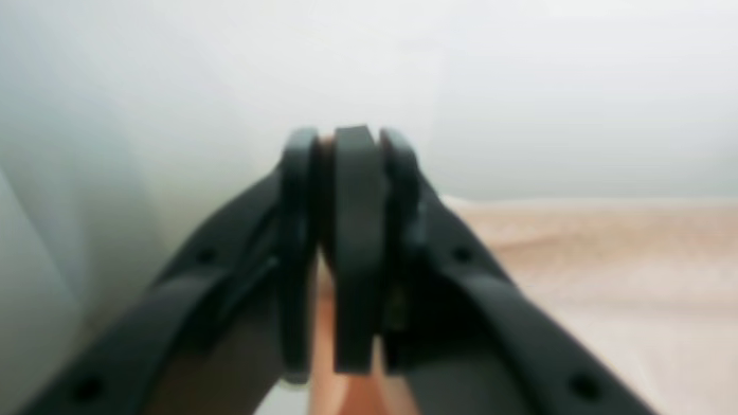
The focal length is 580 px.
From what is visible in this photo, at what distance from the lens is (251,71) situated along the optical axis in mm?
599

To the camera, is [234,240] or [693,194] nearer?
[234,240]

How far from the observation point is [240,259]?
85mm

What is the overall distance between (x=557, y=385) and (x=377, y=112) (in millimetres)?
562

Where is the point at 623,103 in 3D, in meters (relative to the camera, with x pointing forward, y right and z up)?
(0.582, 0.252, 0.104)

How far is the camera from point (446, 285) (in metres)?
0.085

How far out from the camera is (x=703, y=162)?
0.613m

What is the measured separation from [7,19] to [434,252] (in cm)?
67.0

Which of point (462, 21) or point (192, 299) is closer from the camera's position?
point (192, 299)

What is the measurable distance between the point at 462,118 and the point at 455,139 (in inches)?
1.04

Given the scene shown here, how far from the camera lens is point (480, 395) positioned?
77 millimetres

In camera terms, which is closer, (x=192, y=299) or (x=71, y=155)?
(x=192, y=299)

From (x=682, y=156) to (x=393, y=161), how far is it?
23.74 inches

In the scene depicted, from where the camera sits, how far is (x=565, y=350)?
0.230 ft

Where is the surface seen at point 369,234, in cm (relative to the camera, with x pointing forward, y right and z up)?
(9.4, 0.0, -0.4)

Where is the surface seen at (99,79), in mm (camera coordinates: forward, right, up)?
(624, -301, 142)

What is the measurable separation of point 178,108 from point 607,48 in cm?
44.8

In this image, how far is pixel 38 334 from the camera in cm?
77.6

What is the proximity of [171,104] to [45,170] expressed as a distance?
219mm

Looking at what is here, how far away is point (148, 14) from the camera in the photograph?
1.881 feet

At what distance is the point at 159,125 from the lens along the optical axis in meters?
0.652
